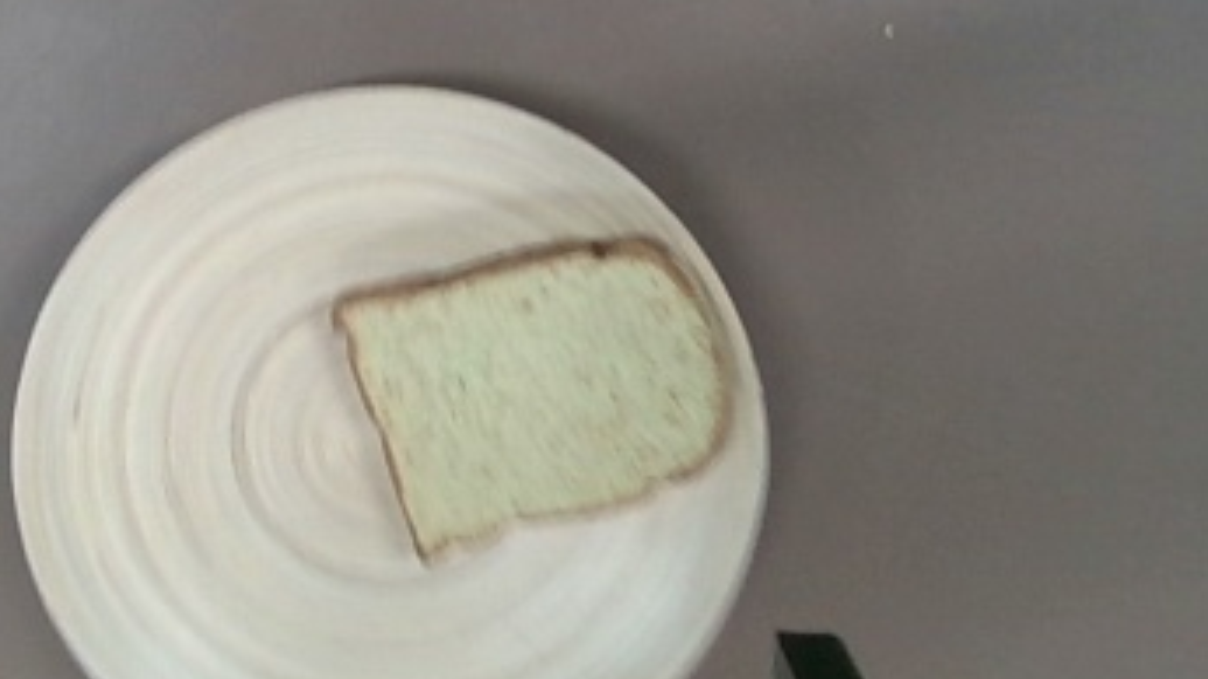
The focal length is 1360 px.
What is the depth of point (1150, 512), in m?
0.609
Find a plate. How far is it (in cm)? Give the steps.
Pixel: (229, 579)
Edges: (15, 451), (765, 451)
Apparent size = 765 - 15 = 750 px
Physical size: about 30.1 cm
Depth = focal length * physical size / apparent size = 1360 * 30.1 / 750 = 54.6 cm
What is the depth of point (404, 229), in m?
0.546
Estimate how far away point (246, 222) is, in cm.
53.8
